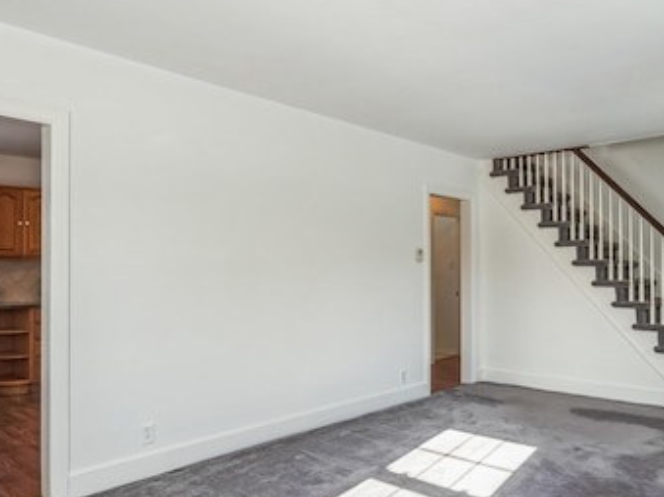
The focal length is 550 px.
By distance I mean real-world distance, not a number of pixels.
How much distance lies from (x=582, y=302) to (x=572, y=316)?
18 centimetres

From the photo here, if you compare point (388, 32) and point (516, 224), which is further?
point (516, 224)

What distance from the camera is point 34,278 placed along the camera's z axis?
21.9 feet

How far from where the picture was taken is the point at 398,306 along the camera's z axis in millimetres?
5227

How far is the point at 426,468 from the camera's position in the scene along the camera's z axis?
343cm

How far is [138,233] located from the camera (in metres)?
3.52

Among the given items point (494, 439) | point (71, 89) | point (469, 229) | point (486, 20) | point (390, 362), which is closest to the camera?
point (486, 20)

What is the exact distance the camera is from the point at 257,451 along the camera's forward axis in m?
3.87

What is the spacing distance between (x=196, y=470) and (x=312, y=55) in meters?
2.66

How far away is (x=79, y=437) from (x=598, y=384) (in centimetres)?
454

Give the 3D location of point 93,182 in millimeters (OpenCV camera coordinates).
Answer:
(-1347, -370, 3359)

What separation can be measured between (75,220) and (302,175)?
1723 mm

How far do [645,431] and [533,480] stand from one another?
150cm

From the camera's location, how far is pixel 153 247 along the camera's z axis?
3.58 meters

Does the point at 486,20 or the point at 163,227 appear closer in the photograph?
the point at 486,20

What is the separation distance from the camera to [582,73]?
3.35 metres

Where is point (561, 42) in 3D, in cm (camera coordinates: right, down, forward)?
(127, -113, 290)

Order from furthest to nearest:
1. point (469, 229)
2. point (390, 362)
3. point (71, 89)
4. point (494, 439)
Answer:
point (469, 229) → point (390, 362) → point (494, 439) → point (71, 89)

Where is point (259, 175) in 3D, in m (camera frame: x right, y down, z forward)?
(-0.50, -0.53, 4.15)

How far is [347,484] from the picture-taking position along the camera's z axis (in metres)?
3.23

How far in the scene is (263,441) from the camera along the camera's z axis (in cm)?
405

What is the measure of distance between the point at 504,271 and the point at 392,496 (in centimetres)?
355
